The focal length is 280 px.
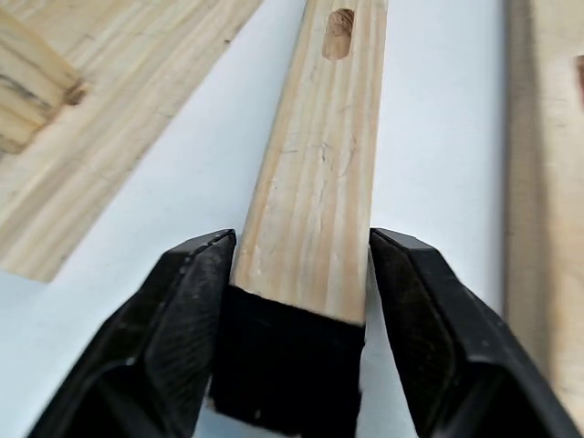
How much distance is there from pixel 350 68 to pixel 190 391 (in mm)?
129

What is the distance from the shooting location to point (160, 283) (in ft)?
0.204

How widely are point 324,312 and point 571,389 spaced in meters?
0.064

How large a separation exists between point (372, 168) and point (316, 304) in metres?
0.051

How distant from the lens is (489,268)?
97 mm

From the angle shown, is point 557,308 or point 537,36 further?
point 537,36

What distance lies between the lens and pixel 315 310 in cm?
7.8

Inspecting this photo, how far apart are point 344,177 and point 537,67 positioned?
0.098m

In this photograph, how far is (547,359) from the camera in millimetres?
72

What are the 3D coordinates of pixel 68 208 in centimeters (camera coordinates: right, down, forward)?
(-9.4, -0.8, 11.4)

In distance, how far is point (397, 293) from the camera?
7.5 centimetres

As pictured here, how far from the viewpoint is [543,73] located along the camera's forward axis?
0.110 m

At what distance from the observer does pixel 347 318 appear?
0.076 metres

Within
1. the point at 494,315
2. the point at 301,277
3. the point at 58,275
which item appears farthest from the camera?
the point at 58,275

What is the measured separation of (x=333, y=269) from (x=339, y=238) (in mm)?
11

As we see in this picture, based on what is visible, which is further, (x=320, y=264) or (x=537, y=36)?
(x=537, y=36)

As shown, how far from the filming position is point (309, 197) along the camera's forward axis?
94 mm

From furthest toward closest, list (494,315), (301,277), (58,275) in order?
(58,275)
(301,277)
(494,315)

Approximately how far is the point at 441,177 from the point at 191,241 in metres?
0.100

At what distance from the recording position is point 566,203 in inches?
3.38

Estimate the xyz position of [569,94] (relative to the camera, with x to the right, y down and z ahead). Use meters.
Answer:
(0.106, -0.052, 0.104)

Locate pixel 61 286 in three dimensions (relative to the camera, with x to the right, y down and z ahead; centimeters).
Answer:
(-9.2, 2.2, 10.9)

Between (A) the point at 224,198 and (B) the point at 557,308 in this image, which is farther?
(A) the point at 224,198
